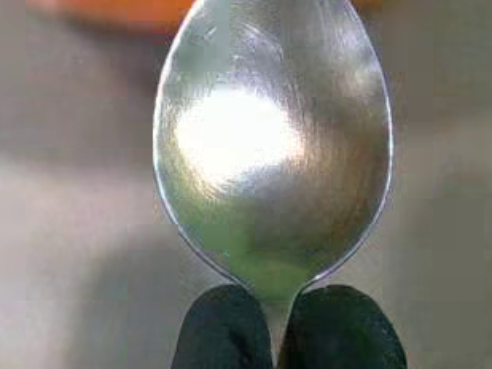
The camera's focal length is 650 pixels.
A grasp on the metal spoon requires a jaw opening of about 46mm.
